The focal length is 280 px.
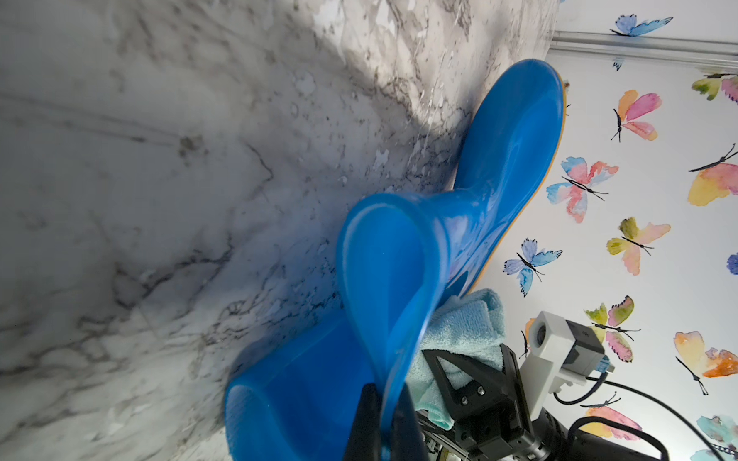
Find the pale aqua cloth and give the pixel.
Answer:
(463,327)

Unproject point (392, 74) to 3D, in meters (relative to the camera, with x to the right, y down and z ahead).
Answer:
(0.012, -0.073, 0.142)

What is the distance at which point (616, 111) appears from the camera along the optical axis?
662mm

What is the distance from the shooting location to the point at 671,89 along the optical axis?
617 mm

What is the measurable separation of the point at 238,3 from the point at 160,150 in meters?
0.040

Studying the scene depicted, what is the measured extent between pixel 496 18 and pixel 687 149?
690 mm

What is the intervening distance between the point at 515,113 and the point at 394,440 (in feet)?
0.738

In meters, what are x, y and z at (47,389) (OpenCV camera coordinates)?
(-0.074, 0.034, 0.066)

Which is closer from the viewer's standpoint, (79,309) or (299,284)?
(79,309)

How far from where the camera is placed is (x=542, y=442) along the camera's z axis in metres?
0.265

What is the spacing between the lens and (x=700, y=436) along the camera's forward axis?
571mm

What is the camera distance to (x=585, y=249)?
2.228 feet

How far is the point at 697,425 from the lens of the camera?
0.574 metres

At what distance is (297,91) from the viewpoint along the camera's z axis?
9.7 cm

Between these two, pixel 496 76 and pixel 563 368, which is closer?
pixel 563 368

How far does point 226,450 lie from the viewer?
129 mm

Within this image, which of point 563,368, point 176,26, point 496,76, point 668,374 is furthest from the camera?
point 668,374

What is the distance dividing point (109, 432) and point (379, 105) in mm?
151
